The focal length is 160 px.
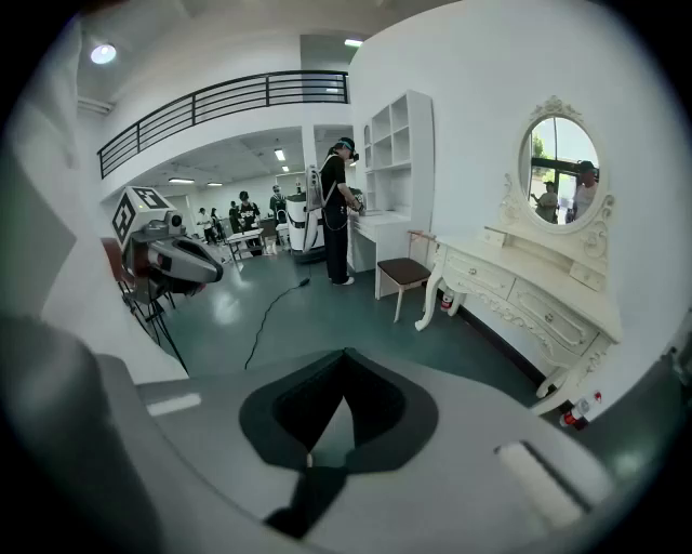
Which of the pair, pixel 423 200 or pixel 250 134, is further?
pixel 250 134

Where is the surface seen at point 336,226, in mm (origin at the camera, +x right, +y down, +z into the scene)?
(-100, -505, 1665)

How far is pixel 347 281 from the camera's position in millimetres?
2025

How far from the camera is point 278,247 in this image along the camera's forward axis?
330.0 centimetres

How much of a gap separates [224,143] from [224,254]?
97.19 inches

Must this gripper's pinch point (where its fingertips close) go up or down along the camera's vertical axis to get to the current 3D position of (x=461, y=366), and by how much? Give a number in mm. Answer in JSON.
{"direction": "down", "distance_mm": 604}

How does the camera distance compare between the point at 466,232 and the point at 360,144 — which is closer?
the point at 466,232

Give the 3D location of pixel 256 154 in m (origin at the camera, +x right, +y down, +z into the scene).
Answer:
(-2.439, -3.291, 3.524)

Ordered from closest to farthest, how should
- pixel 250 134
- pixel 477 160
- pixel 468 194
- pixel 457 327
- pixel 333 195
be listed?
1. pixel 477 160
2. pixel 468 194
3. pixel 457 327
4. pixel 333 195
5. pixel 250 134

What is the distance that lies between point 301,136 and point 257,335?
13.540 ft

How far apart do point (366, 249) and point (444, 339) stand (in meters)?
1.382

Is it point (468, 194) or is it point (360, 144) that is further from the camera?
point (360, 144)

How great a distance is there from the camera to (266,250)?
3.276m

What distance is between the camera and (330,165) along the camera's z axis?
1.356m

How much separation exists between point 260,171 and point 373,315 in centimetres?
493.8

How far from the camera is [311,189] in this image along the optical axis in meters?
1.441

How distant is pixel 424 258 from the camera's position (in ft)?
5.638

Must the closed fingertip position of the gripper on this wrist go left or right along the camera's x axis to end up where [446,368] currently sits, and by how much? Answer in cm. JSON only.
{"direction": "right", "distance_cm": 70.8}

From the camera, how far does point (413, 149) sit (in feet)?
3.757

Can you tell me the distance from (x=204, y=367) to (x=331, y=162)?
7.015 ft

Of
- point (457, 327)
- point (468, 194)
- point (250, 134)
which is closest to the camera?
point (468, 194)

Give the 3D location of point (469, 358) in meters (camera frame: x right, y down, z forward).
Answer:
(0.927, 0.629, 0.977)

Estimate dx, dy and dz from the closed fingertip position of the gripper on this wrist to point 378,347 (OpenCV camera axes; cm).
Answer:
(25.8, 51.0, 108.0)

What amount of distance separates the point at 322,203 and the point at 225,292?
186.4 cm

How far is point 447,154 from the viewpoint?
109.0cm

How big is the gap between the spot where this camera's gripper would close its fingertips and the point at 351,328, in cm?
134.1

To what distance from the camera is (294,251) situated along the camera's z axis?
253.5 cm
